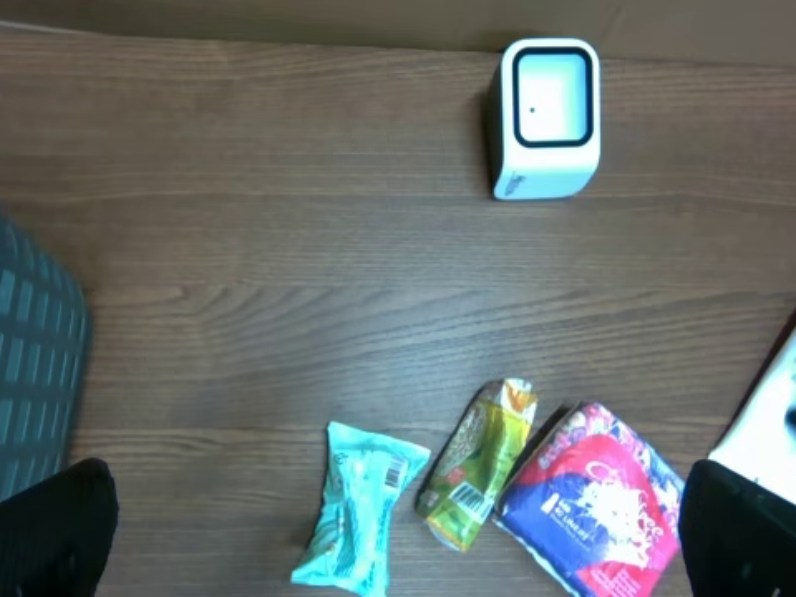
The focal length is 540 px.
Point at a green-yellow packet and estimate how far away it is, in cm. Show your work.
Location: (483, 448)
Endpoints: (438, 537), (519, 379)
Size in pixels = sqrt((519 - 438)^2 + (537 - 379)^2) = 178 px
True size: about 13.6 cm
Depth = focal length * true size / size in pixels = 540 * 13.6 / 178 = 41.3 cm
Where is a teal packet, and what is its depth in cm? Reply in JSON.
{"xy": [377, 463], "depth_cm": 43.1}
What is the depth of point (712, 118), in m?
0.57
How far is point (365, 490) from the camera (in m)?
0.42
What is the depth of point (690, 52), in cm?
56.5
